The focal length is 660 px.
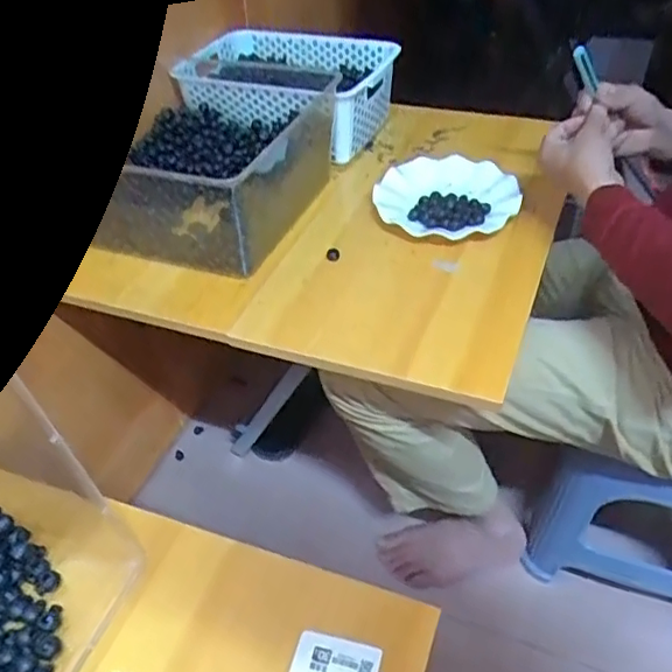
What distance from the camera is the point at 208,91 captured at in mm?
950

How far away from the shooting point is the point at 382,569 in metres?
1.040

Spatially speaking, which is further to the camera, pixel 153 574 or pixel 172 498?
pixel 172 498

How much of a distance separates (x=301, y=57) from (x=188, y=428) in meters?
0.692

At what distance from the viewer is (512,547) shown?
1004 millimetres

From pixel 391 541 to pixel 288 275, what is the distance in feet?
1.666

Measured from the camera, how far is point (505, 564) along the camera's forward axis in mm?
1003

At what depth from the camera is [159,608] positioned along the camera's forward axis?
1.605 ft

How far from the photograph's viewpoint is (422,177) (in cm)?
89.3

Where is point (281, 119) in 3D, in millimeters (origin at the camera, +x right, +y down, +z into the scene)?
(-74, -297, 902)

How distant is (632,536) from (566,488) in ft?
0.745

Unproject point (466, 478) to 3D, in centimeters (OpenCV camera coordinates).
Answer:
(16.7, 18.4, 84.5)

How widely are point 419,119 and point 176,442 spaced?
713 millimetres

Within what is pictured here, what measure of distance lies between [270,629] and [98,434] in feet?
3.017

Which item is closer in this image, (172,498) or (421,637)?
(421,637)

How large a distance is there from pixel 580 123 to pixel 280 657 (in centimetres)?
62.2

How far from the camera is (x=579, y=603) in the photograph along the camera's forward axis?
0.973 meters

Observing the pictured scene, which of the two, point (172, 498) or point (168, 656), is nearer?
point (168, 656)

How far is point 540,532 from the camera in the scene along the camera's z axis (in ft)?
3.206

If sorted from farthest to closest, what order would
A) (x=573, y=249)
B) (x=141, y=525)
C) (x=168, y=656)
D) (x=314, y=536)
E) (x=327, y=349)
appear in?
(x=314, y=536) > (x=573, y=249) > (x=327, y=349) > (x=141, y=525) > (x=168, y=656)

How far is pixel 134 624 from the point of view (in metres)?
0.482

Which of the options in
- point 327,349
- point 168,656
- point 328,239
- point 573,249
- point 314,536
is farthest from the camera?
point 314,536

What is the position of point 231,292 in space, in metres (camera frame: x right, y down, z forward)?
(-0.121, -0.051, 0.762)
